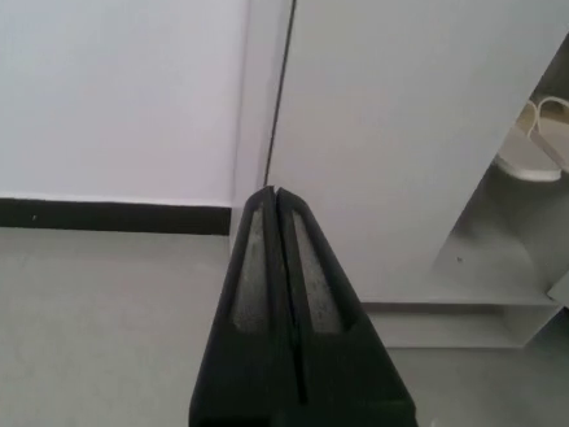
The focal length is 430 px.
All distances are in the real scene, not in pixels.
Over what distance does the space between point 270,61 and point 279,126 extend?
0.066m

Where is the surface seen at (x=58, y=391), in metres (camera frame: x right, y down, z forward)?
(-0.349, 0.274, 0.599)

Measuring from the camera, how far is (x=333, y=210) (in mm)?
524

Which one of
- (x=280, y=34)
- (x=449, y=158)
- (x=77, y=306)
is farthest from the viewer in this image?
(x=77, y=306)

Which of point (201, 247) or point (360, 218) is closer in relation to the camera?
point (360, 218)

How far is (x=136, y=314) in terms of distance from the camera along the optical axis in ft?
2.354

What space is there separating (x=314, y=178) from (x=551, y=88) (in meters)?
0.523

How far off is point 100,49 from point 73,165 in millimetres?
229

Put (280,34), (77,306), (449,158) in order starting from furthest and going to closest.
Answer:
(77,306), (449,158), (280,34)

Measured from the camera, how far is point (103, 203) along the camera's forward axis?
0.787 m

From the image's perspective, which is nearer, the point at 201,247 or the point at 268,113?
the point at 268,113

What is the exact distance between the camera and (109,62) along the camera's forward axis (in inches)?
25.28

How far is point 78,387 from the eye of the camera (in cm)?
60.9

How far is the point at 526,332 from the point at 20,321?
911mm

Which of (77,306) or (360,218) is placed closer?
(360,218)

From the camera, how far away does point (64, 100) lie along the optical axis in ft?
2.188

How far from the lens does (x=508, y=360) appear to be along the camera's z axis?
2.670 feet

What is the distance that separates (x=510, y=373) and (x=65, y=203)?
2.934 feet

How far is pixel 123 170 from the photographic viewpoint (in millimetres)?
764

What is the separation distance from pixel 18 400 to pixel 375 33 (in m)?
0.684

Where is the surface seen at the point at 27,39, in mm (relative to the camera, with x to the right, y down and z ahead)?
(-396, -269, 600)

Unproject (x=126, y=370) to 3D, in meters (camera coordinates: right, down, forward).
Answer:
(-0.258, 0.254, 0.645)

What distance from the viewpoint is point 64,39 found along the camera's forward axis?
61.1 centimetres
